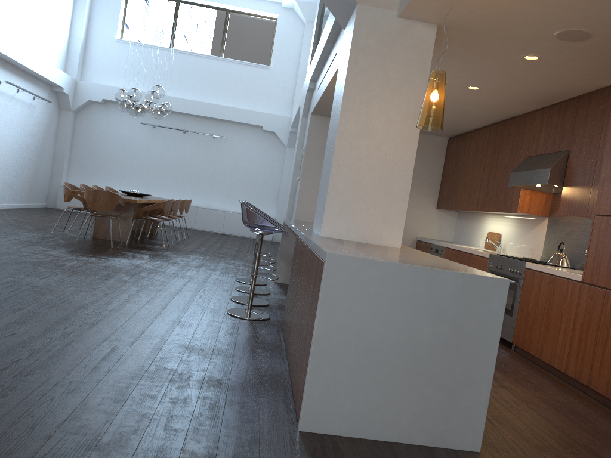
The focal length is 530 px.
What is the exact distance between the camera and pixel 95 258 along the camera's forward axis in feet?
21.8

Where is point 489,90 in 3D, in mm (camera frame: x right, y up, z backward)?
(1862, 1397, -5352)

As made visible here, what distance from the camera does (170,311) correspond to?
448 centimetres

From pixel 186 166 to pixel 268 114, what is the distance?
8.54 feet

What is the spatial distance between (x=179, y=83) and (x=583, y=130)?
37.3ft

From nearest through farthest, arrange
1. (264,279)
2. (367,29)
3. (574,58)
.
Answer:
1. (367,29)
2. (574,58)
3. (264,279)

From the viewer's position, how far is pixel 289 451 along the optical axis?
2280mm

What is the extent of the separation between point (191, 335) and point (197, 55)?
1174cm

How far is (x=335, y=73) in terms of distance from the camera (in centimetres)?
562

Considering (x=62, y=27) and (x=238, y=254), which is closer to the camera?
(x=238, y=254)

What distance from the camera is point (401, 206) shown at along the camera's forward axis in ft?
12.7

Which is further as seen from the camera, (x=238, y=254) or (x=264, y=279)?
(x=238, y=254)

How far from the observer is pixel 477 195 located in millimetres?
6971

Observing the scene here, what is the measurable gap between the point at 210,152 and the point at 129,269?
8.42 meters

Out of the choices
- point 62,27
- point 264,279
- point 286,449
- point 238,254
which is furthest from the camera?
point 62,27

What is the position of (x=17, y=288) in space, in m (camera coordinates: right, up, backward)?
(-2.41, -0.50, -4.42)

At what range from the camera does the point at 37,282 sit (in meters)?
4.79

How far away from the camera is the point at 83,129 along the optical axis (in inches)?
549

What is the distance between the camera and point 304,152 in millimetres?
8375

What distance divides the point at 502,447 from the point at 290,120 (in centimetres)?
1213

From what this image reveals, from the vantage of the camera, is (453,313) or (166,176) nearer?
(453,313)

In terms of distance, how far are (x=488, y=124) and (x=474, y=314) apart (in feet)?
16.5

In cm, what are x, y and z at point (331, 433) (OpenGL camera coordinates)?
(12, -97, -252)
